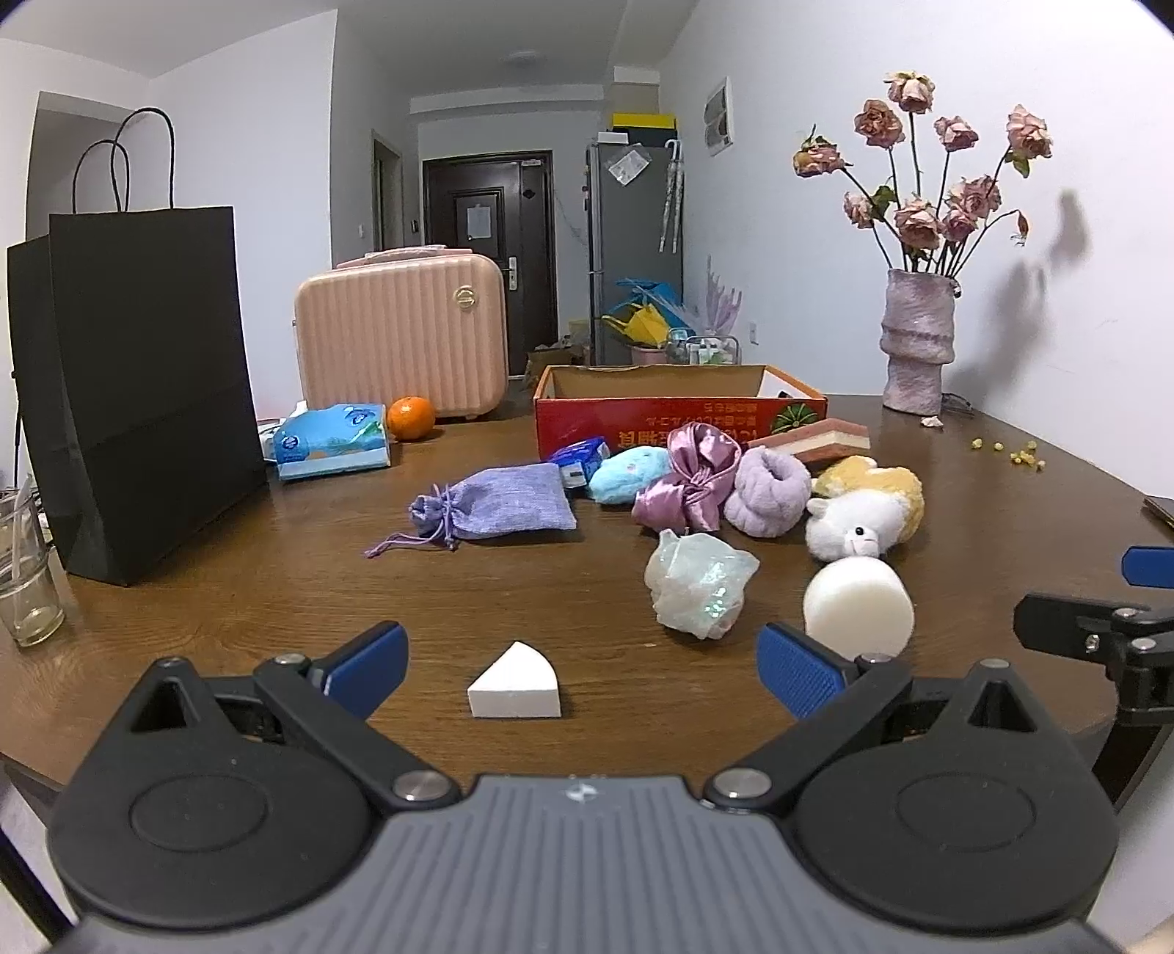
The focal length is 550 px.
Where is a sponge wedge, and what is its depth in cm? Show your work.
Position in the image: (516, 683)
Edges: (475, 680), (558, 680)
Apparent span = 558 - 475 = 83 px
Physical span: about 4.0 cm
Depth = focal length * physical span / apparent span = 550 * 4.0 / 83 = 26.5 cm
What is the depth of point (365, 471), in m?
0.594
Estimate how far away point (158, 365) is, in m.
0.382
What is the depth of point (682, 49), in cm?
241.6
